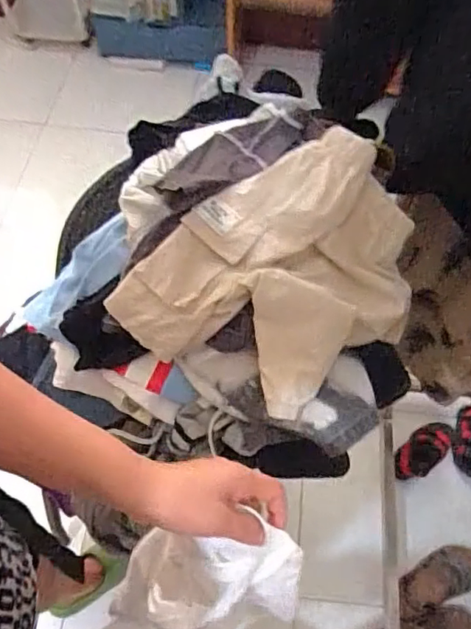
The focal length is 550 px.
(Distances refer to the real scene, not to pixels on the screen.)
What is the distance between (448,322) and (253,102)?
54.4 centimetres

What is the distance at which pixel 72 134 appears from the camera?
212.3cm

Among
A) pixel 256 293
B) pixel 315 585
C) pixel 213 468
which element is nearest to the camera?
pixel 213 468

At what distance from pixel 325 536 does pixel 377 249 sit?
83.9cm

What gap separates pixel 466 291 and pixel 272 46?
1578mm

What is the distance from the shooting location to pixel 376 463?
4.164ft

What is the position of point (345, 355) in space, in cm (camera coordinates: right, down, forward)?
(13.3, 5.4, 65.3)

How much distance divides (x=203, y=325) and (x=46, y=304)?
0.257 meters

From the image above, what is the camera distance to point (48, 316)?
2.525 ft

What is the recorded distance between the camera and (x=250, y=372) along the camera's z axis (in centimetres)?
66.5

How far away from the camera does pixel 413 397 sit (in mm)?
1377

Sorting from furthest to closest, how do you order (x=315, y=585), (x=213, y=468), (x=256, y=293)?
(x=315, y=585)
(x=256, y=293)
(x=213, y=468)

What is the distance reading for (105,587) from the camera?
1.091 metres

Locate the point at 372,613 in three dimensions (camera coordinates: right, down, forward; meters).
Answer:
(0.300, 0.656, 1.111)

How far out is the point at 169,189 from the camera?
2.241 ft

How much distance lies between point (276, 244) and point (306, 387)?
0.560ft

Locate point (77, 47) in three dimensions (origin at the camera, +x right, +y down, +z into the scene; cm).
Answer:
(-57.6, -95.8, 218.0)

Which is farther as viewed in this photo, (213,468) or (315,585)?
(315,585)

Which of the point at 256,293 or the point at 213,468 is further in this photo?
the point at 256,293

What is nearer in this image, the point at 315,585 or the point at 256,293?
the point at 256,293

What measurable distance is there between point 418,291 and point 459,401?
499mm

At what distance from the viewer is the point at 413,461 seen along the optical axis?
1.263m

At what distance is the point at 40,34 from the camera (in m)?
2.210
